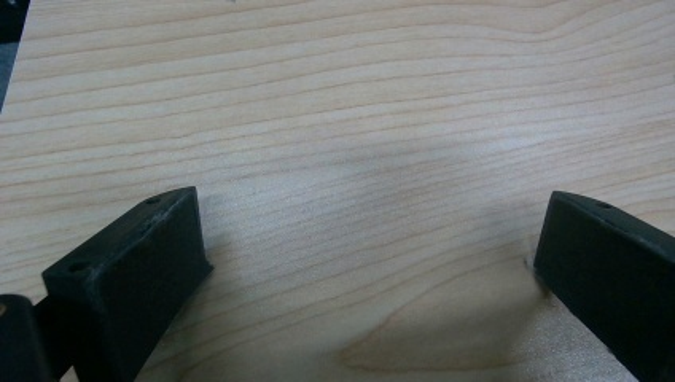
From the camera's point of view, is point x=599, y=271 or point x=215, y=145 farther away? point x=215, y=145
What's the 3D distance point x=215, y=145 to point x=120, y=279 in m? 0.062
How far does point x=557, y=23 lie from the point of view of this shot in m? 0.136
